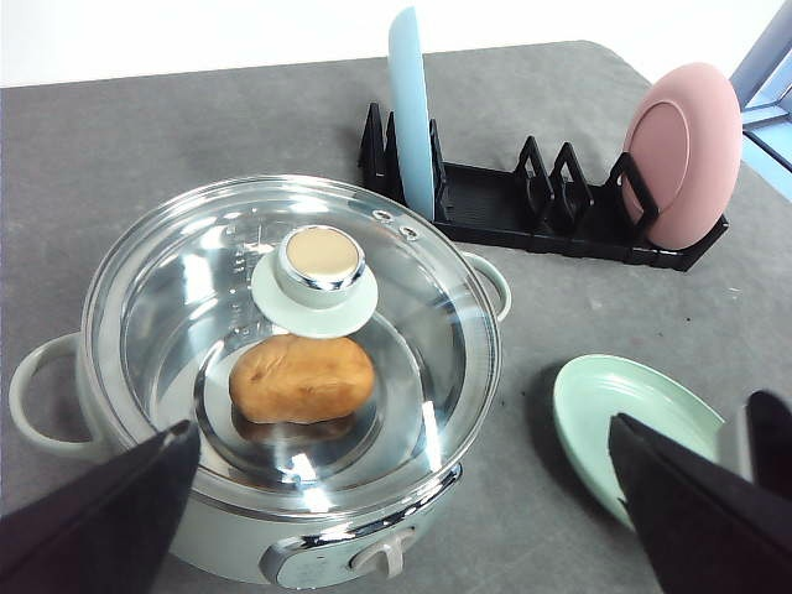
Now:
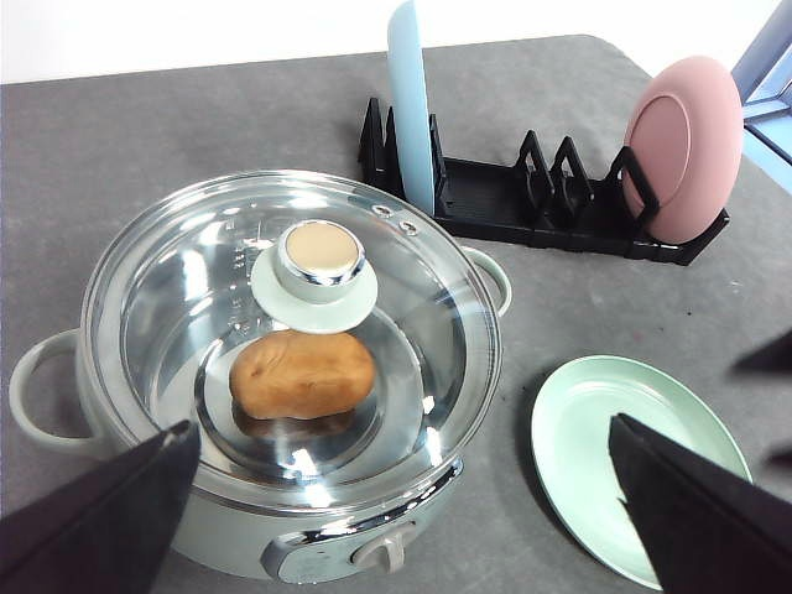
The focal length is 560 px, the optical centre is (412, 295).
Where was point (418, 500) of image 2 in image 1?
[417, 506]
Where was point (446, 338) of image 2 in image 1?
[445, 343]
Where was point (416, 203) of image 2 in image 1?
[416, 208]
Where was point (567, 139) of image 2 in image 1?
[566, 144]
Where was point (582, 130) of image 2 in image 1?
[582, 136]
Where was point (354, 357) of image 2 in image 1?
[354, 361]
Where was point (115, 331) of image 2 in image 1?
[116, 334]
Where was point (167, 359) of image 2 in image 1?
[167, 362]
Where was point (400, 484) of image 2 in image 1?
[399, 489]
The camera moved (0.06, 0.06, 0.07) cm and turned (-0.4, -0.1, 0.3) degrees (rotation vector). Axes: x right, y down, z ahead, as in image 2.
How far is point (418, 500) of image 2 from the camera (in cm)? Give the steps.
Match in image 1: (417, 506)
Lens distortion: small
Without the rotation = (417, 506) rotated by (0.4, 0.1, -0.3) degrees = (419, 502)
Parallax in y = 502 - 500 = 2 px, too small to triangulate
Depth by eye ~ 30.2 cm
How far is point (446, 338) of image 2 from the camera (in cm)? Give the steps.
Match in image 1: (445, 343)
Lens distortion: small
Without the rotation = (445, 343) rotated by (0.4, 0.1, -0.3) degrees = (446, 339)
Parallax in y = 339 - 338 = 1 px, too small to triangulate
Depth by eye ~ 39.8 cm
